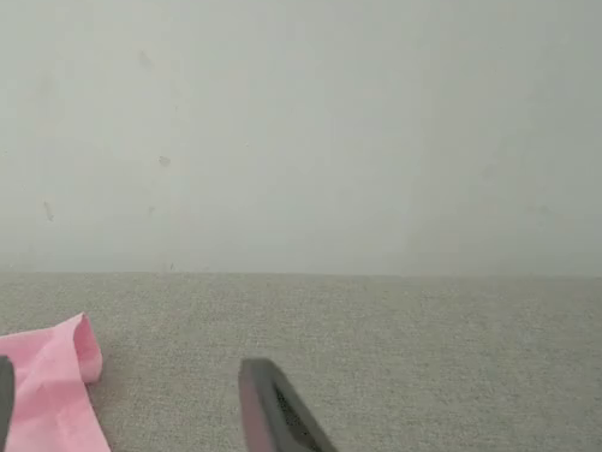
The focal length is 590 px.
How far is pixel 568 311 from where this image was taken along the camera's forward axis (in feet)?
1.288

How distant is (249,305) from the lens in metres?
0.385

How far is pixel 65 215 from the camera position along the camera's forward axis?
1.820ft

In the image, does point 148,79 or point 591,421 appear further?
point 148,79

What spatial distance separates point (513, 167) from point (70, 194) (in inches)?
14.77

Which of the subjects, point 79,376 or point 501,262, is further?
point 501,262

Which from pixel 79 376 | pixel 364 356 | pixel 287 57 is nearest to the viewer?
pixel 79 376

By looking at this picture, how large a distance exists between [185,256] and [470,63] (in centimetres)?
27.3

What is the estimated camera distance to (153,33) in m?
0.492

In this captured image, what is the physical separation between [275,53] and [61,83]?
0.594 ft

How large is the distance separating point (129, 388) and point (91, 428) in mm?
43

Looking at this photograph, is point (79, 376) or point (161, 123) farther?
point (161, 123)

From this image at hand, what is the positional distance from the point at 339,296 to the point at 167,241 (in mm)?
225

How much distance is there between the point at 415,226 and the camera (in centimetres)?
55.6

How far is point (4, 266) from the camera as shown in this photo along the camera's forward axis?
0.581 metres

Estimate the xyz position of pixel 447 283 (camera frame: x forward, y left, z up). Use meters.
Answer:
(0.434, -0.094, -0.040)

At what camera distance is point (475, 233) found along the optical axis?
0.557 m

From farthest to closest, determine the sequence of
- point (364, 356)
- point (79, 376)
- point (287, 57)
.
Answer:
point (287, 57) > point (364, 356) > point (79, 376)

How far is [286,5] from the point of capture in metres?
0.488

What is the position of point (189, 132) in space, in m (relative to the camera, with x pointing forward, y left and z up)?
(0.524, 0.096, 0.081)

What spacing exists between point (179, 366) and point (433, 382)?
12.9cm

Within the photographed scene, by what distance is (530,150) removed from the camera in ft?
1.739

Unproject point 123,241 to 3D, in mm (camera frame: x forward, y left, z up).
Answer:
(566, 170, -10)
